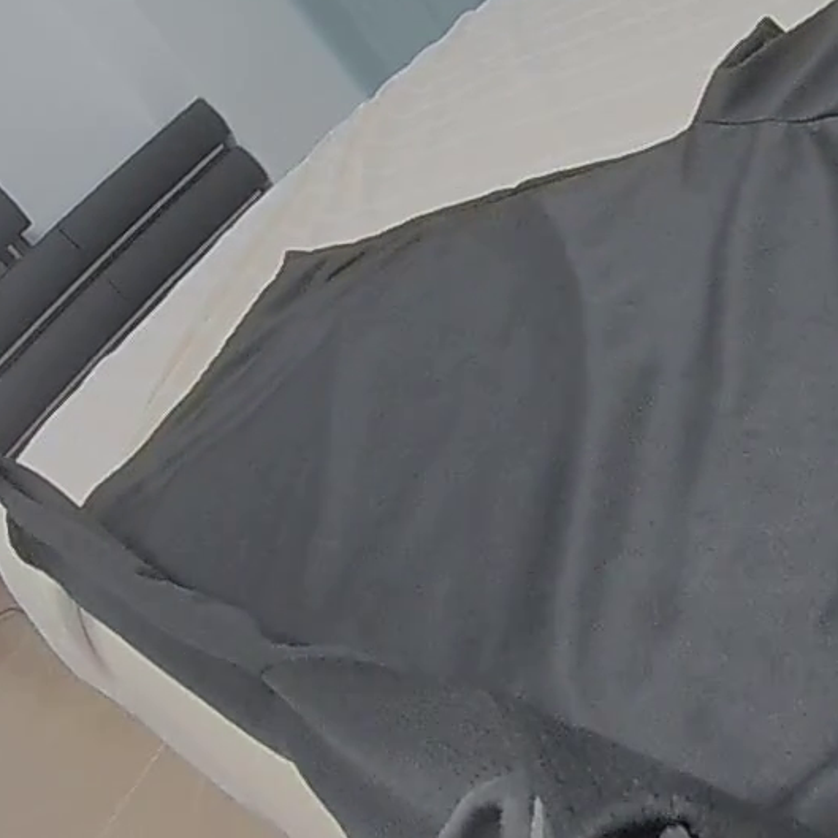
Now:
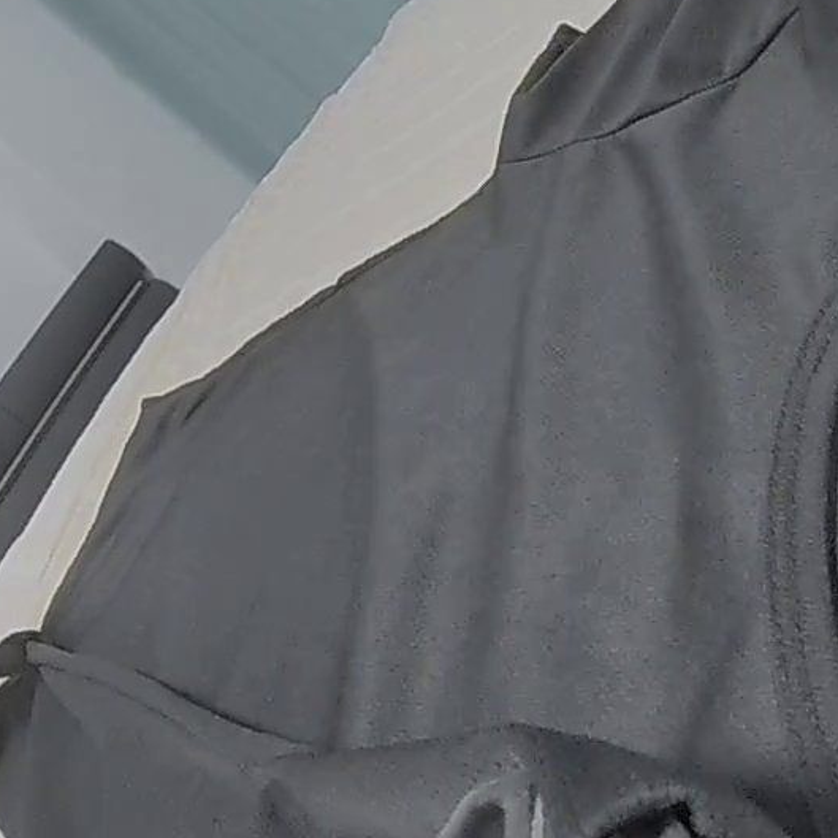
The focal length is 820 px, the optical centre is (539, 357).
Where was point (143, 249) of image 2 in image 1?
[231, 114]
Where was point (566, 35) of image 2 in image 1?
[768, 29]
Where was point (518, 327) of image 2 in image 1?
[719, 255]
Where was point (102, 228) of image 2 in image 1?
[197, 86]
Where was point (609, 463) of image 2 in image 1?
[805, 362]
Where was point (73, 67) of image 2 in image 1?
out of view
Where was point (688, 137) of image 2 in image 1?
out of view
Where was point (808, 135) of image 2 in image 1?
out of view
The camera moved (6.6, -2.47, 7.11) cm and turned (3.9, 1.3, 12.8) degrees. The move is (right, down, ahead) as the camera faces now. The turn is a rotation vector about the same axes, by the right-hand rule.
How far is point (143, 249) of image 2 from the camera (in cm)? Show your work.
Match in image 1: (231, 114)
Lens distortion: too large to triangulate
Depth by eye: about 231.5 cm
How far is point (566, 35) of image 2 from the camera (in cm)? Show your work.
Match in image 1: (768, 29)
Lens distortion: too large to triangulate
Depth by eye: about 38.7 cm
